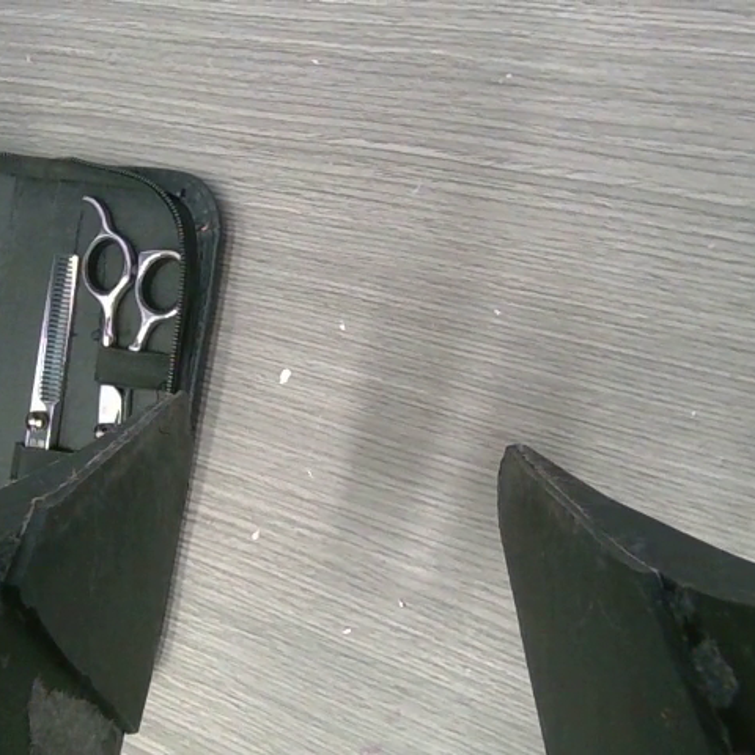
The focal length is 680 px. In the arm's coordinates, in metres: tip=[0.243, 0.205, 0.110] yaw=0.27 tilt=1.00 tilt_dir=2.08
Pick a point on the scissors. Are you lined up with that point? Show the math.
Scissors: pixel (137, 263)
Going straight down, the gripper lands at: (434, 447)
Gap right in the picture ≈ -0.120 m
Gap up in the picture ≈ 0.073 m
Picture right, in the arm's axes = (cos(yaw), sin(yaw)) = (cos(0.27), sin(0.27)) = (0.964, 0.267)
Picture up, in the arm's axes = (-sin(yaw), cos(yaw)) = (-0.267, 0.964)
Move = gap right × picture right + gap up × picture up = -0.120 × (0.964, 0.267) + 0.073 × (-0.267, 0.964) = (-0.135, 0.038) m
New position = tip + move = (0.243, 0.205) + (-0.135, 0.038) = (0.108, 0.243) m
Length of the move = √((-0.135)² + 0.038²) = 0.140 m
Lined up (within 0.02 m)? 0.140 ≥ 0.02, so no
